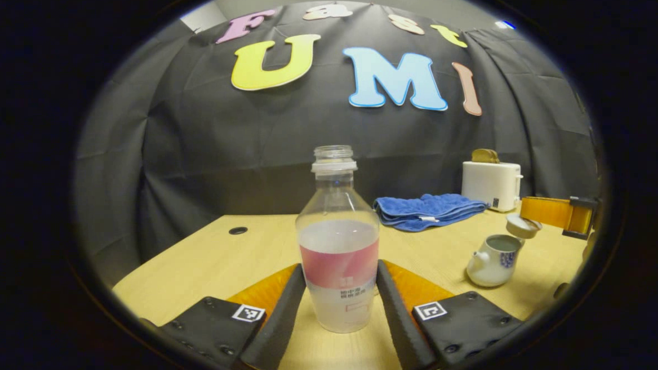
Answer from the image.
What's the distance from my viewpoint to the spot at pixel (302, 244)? about 11.3 cm
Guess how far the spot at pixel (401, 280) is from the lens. about 9.9 cm
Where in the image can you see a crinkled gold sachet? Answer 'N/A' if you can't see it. N/A
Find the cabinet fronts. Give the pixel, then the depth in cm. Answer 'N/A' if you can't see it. N/A
